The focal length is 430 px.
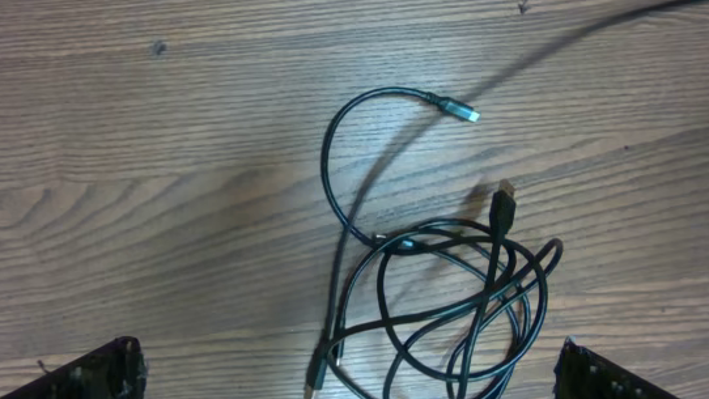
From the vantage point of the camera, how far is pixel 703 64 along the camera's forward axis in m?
0.327

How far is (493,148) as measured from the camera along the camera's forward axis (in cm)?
32.0

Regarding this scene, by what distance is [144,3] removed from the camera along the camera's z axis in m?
0.298

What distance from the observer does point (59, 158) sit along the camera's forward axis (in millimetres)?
301

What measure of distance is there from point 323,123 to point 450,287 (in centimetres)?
15.7

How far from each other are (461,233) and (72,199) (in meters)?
0.284

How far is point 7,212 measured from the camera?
0.301 m

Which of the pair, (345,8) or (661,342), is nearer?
(345,8)

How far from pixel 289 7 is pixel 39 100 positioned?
18.6 centimetres

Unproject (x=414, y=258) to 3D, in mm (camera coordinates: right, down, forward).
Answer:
(45, 45, 322)

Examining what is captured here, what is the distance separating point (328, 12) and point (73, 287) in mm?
271

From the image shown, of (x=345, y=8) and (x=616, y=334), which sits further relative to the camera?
(x=616, y=334)

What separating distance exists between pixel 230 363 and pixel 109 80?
0.222 meters

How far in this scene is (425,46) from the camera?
1.024ft

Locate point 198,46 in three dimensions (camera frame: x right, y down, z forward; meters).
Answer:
(-0.110, -0.107, 0.302)

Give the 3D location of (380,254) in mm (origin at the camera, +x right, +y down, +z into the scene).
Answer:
(19, 42, 320)

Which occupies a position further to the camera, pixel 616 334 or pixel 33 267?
pixel 616 334

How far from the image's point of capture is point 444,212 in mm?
321

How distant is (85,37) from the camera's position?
297 mm

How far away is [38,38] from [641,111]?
442mm

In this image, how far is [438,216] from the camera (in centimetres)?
32.1
